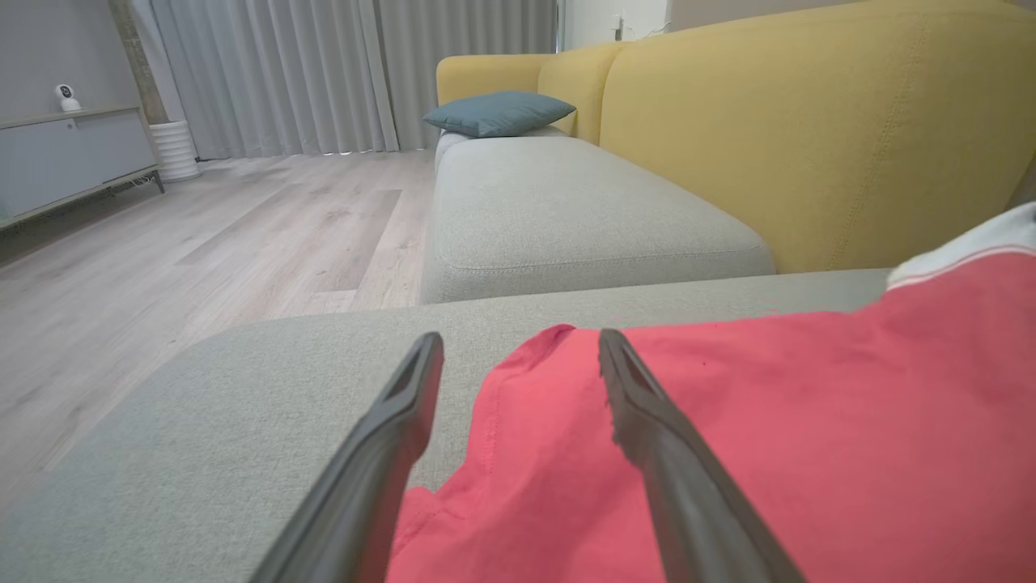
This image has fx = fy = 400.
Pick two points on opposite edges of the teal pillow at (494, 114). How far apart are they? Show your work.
Physical size ≈ 62.8 cm
Endpoints: (428, 122), (573, 106)
Size in the image = √((573 - 428)² + (122 - 106)²) = 146 px
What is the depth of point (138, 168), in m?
2.150
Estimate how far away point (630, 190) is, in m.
0.762
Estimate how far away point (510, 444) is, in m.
0.197
